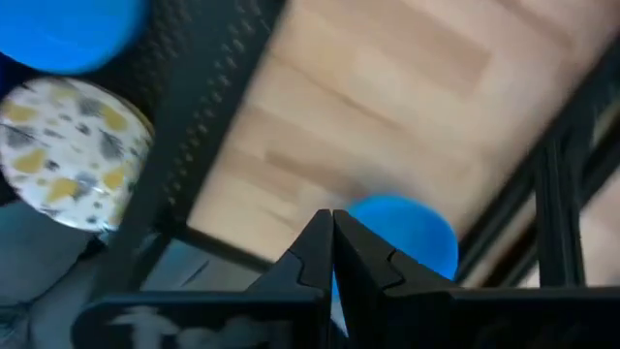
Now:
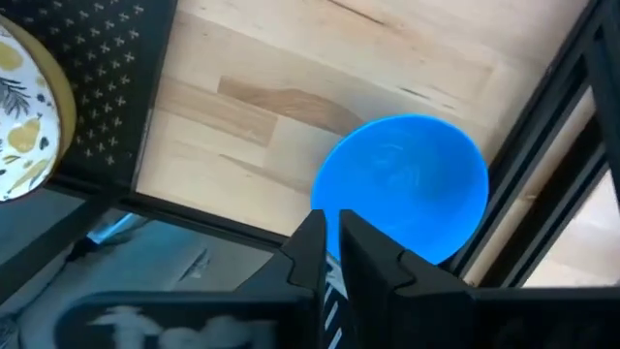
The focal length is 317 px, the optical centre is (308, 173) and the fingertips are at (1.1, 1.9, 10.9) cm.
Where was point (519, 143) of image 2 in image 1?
[483, 226]
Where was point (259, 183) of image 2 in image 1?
[285, 231]
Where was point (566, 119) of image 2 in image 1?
[517, 217]
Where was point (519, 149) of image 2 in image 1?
[482, 231]
